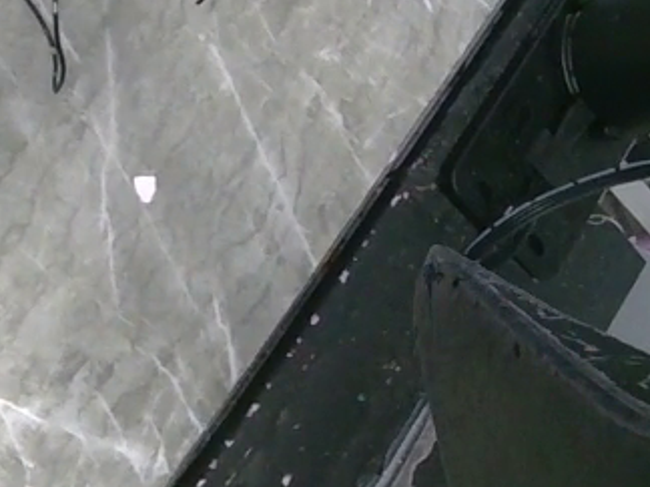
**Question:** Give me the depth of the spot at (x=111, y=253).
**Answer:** Somewhere near 0.294 meters.

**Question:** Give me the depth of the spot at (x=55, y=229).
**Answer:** Somewhere near 0.283 meters.

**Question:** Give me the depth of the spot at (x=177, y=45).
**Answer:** Somewhere near 0.304 meters.

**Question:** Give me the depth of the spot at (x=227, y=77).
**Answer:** Somewhere near 0.315 meters.

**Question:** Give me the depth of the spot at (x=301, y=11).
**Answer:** Somewhere near 0.331 meters.

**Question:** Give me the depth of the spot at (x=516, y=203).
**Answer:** Somewhere near 0.379 meters.

